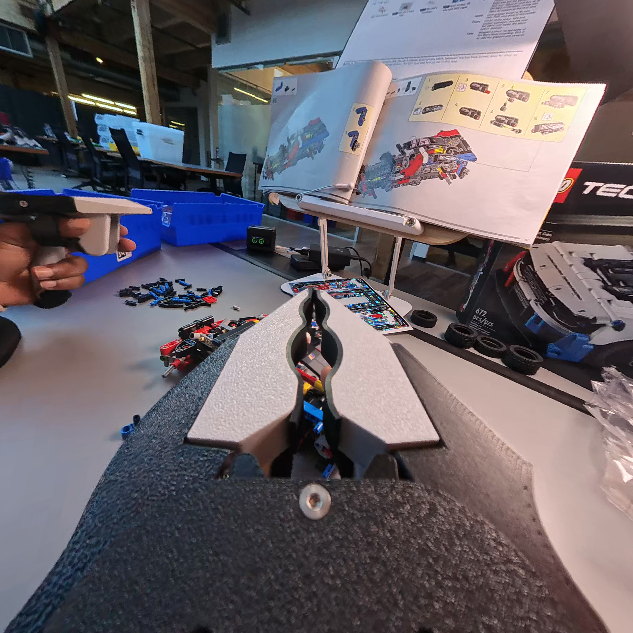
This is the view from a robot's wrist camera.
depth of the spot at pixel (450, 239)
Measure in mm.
353

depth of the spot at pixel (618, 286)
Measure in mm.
313

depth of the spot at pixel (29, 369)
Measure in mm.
258

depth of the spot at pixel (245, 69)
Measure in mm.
4751

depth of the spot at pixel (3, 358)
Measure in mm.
256

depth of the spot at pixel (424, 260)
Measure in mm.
3846

